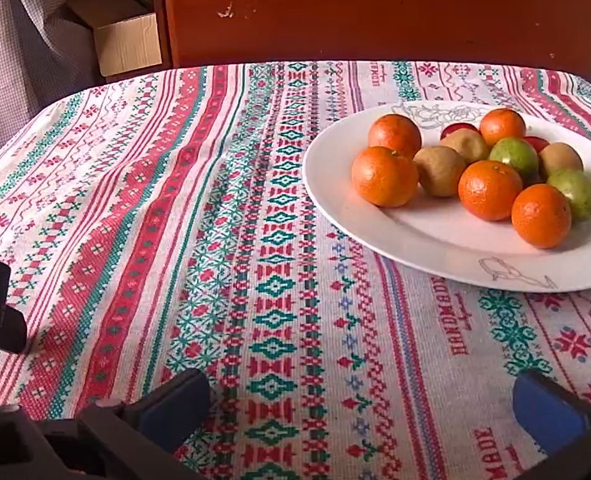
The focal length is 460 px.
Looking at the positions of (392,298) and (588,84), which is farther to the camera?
(588,84)

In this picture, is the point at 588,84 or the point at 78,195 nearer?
the point at 78,195

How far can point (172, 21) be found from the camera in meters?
0.409

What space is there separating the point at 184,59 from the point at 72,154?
0.156 metres

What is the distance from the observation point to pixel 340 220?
20.7 cm

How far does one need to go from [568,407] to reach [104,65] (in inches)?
24.85

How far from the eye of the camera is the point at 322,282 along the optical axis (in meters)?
0.194

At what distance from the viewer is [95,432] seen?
0.076 m

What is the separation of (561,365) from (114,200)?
0.254 m

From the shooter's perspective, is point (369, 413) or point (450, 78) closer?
point (369, 413)

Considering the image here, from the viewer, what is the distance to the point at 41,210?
0.268 m

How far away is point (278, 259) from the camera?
0.213 meters

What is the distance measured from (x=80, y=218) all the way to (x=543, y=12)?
42.5 centimetres

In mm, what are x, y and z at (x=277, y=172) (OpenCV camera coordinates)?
(-11, -40, 276)

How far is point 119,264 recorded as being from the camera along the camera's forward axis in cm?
22.1

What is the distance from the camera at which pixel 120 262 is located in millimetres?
222

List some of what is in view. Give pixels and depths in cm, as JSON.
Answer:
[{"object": "wooden cabinet", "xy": [385, 2], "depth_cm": 37.8}, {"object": "white oval plate", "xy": [443, 245], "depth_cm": 20.1}]

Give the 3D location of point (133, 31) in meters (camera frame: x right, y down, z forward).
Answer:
(-0.216, -0.268, 0.535)
